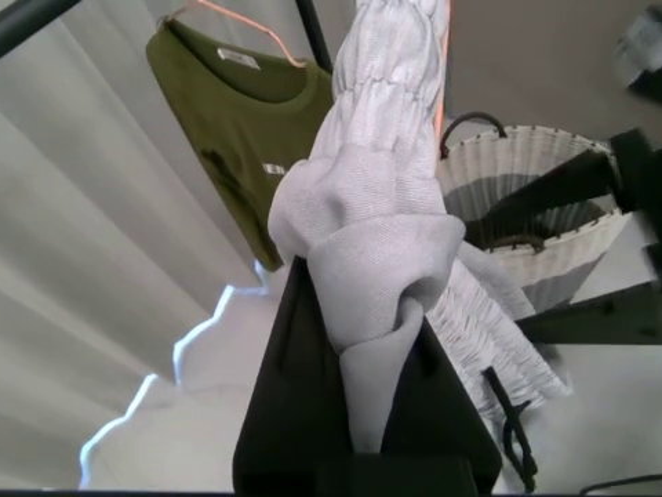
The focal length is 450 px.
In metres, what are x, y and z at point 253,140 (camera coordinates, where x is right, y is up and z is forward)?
(-0.108, 0.149, 0.613)

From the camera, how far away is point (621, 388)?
1081mm

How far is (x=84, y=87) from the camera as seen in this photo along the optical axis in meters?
0.951

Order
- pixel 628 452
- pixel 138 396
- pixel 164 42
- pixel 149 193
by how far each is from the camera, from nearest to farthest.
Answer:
pixel 164 42 < pixel 628 452 < pixel 149 193 < pixel 138 396

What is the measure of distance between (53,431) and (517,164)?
1.444 metres

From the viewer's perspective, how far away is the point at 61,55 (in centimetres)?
89.4

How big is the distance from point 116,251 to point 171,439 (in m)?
0.589

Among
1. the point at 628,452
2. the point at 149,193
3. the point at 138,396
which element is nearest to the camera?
the point at 628,452

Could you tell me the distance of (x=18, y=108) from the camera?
870 millimetres

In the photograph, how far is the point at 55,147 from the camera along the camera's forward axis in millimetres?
951

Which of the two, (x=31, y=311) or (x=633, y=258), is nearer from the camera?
(x=31, y=311)

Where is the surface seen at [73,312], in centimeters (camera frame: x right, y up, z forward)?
(-67.4, -16.9, 112.5)

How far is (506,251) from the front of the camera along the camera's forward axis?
2.809 ft

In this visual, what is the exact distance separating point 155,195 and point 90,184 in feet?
0.594

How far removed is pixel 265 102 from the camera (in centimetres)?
55.9

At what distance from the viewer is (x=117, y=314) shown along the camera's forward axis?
4.068ft

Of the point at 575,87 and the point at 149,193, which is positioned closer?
the point at 149,193

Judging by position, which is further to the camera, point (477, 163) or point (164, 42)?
point (477, 163)

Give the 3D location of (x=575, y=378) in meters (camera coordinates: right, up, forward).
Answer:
(0.587, -0.314, 1.115)

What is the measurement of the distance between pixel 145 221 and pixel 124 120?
27.8 centimetres

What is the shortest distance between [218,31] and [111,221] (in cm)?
56.8

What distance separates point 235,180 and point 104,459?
3.677 ft

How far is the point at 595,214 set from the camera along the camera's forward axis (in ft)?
3.411
